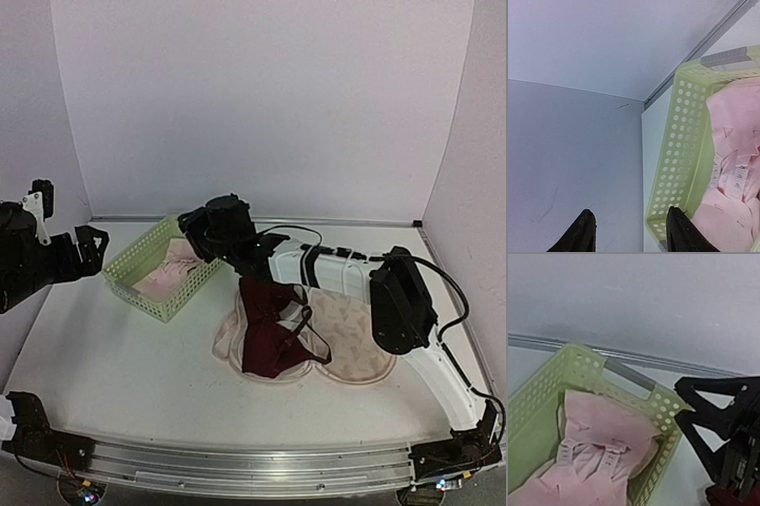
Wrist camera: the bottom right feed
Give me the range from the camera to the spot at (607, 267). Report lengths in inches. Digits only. 24.6
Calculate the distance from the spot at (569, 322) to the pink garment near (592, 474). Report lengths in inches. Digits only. 13.1
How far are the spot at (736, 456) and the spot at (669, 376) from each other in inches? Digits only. 17.0
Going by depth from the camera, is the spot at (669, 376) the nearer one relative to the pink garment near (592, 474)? No.
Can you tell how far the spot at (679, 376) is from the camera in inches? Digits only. 28.7
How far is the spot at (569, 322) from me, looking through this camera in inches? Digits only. 27.2
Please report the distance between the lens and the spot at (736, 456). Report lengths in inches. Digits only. 11.6
